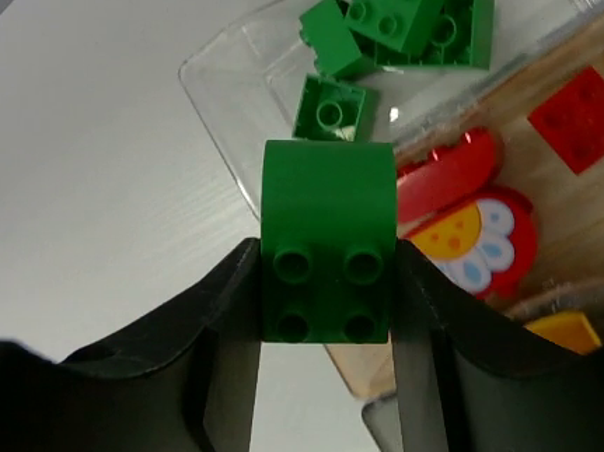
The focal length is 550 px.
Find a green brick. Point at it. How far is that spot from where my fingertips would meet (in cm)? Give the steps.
Where the fingertips would meet: pixel (325, 251), depth ~ 14.9 cm
Green brick: pixel (328, 212), depth ~ 12.6 cm
Ahead = object depth - fingertip depth = 12.6 - 14.9 = -2.3 cm
Right of the fingertips ~ 0.1 cm
Down from the fingertips ~ -1.2 cm
Total distance = sqrt(ahead**2 + right**2 + down**2) = sqrt((-2.3)**2 + 0.1**2 + (-1.2)**2) = 2.6 cm
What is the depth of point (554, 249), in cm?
24.5
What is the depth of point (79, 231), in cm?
36.5
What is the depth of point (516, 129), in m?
0.25
